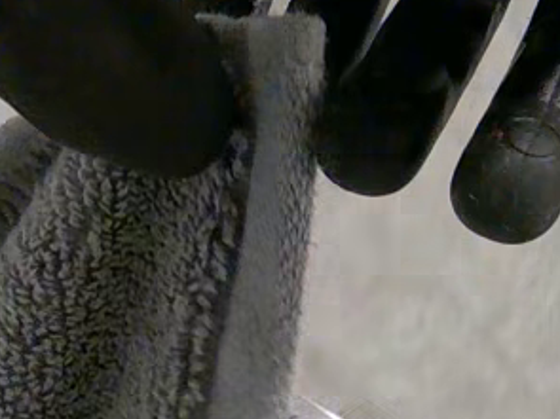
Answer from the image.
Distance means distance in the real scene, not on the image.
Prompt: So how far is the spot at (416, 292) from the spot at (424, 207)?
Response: ~80mm

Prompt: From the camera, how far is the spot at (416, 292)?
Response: ~701mm

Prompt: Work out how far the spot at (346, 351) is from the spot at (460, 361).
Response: ~107mm

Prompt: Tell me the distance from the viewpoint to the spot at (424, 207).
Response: ~698mm

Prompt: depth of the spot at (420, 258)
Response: ~700mm

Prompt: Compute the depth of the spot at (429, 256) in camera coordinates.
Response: ~697mm

